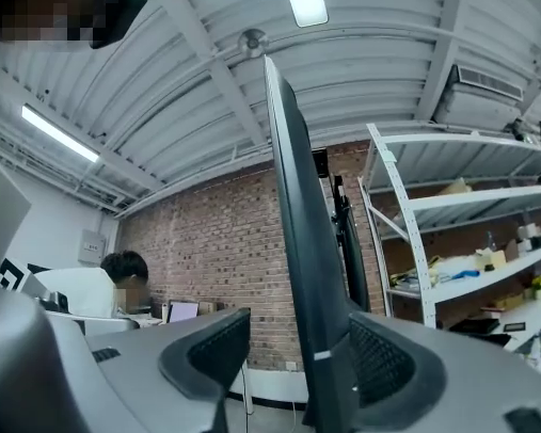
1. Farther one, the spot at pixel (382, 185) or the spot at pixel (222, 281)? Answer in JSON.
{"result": "spot at pixel (222, 281)"}
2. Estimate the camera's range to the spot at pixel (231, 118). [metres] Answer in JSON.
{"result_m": 1.74}
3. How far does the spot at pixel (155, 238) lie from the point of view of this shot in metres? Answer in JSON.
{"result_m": 2.24}
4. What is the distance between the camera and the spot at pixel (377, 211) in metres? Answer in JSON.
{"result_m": 1.00}
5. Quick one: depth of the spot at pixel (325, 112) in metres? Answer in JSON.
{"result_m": 1.62}
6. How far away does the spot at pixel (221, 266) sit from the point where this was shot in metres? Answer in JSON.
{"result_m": 1.59}
